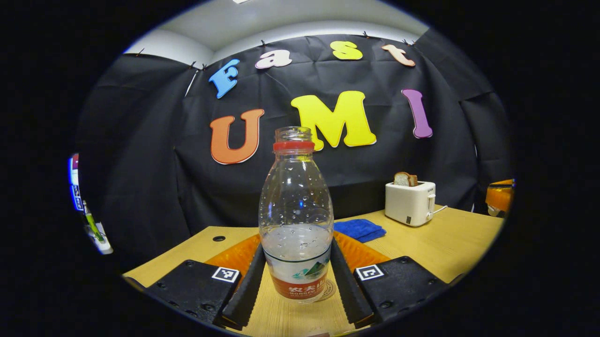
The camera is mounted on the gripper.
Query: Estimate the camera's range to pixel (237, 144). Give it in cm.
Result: around 64.0 cm
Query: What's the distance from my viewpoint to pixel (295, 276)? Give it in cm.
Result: around 9.0 cm
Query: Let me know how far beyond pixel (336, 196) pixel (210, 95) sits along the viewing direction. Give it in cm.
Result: around 11.5 cm
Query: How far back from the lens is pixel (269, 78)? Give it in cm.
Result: around 64.8 cm
